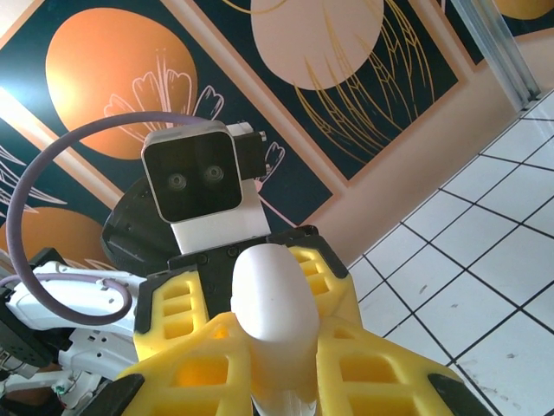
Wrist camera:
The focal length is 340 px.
By my estimate, the case near (275, 312) is 8 cm from the camera.
Between the case near (275, 312) and the surface at (331, 269), the distance is 7 cm.
The surface at (204, 210) and the surface at (301, 95) differ in depth, and the closer of them is the surface at (204, 210).
Between the surface at (208, 211) and the surface at (421, 274), the one that lies farther from the camera is the surface at (421, 274).
The z-distance from the camera to the surface at (464, 32) is 68 cm.
By my estimate, the surface at (331, 269) is 14 cm from the camera.
Seen from the camera, the surface at (199, 217) lies at a depth of 17 cm.
